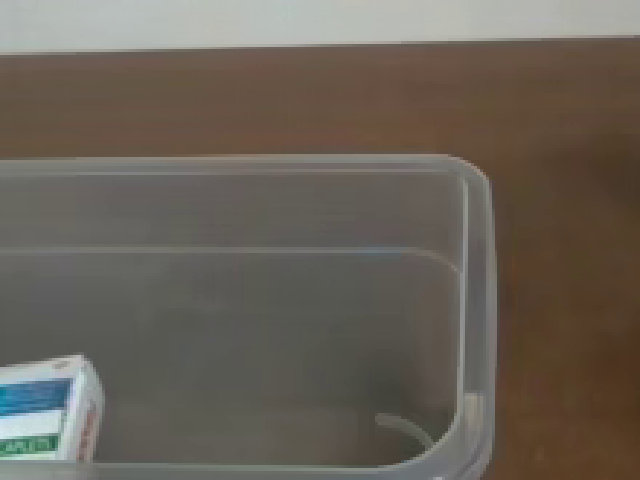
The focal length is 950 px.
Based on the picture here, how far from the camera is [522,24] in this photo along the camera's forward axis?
24.45 inches

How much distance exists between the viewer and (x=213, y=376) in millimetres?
351

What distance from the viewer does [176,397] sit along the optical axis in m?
0.360

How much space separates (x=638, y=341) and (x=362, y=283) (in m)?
0.119

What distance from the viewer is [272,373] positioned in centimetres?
34.5

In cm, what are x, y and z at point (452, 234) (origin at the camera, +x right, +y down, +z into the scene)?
(4.1, -0.2, 29.0)

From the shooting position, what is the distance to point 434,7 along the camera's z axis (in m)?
0.622

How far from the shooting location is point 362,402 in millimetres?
346

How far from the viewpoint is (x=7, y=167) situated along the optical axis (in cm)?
31.9

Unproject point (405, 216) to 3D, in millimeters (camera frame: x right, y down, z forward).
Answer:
(27, -8, 297)

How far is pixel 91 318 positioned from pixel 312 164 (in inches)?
4.19

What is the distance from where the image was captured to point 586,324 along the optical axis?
1.227 ft

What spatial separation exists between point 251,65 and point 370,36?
8.5cm

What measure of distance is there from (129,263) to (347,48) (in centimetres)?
34.5

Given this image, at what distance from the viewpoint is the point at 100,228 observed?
32.1 cm

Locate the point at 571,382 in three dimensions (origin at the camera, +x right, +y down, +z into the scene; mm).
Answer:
(92, 51, 348)

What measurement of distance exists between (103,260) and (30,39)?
0.400 metres

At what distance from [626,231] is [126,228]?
0.746 ft
